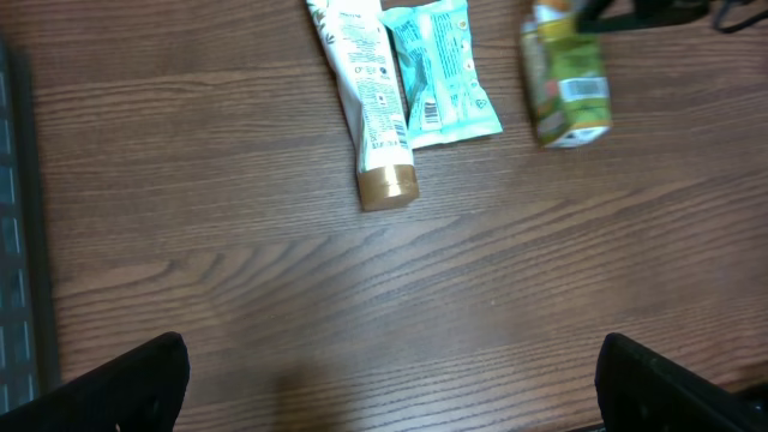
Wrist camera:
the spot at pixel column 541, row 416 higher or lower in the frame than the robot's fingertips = Lower.
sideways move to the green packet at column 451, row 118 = Right 58 millimetres.
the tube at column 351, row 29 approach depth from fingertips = 295 millimetres.
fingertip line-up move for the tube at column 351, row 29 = Left 29 millimetres and up 70 millimetres.
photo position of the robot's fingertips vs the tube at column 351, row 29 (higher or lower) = Lower.
